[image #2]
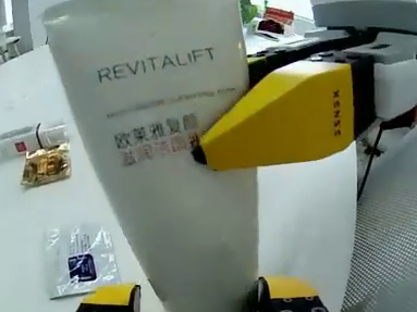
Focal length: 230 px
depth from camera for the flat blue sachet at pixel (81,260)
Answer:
approx. 15.0 centimeters
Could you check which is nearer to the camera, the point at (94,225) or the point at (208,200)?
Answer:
the point at (208,200)
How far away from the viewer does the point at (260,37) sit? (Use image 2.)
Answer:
approx. 103.1 centimeters
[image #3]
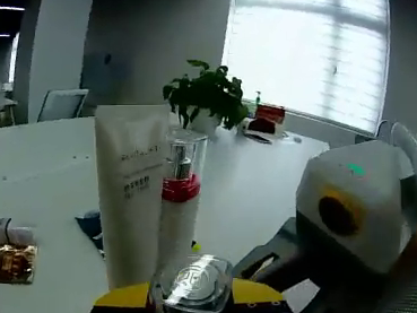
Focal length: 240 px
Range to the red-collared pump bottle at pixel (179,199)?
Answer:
approx. 17.3 centimeters
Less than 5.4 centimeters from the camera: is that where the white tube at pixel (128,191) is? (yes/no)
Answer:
no
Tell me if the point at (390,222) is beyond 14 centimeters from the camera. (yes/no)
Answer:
no
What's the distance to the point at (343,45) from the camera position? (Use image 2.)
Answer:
approx. 10.6 centimeters
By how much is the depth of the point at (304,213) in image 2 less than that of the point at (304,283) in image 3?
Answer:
4.4 centimeters
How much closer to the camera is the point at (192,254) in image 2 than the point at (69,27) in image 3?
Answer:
209.2 centimeters
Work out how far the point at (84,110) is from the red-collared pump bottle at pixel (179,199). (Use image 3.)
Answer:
approx. 368.4 centimeters
